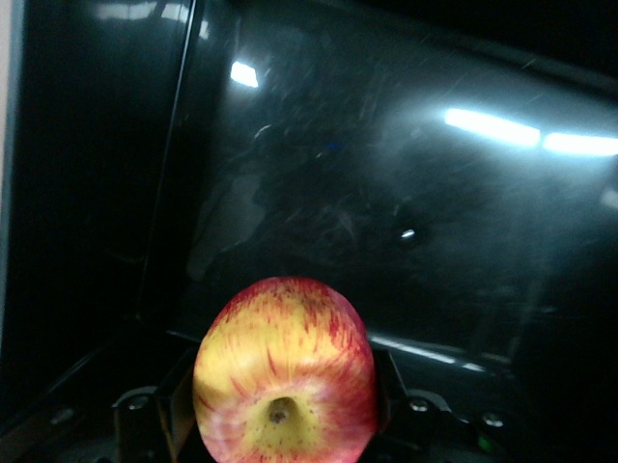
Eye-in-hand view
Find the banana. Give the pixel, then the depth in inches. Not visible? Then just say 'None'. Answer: None
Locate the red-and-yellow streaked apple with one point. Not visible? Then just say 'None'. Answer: (282, 377)
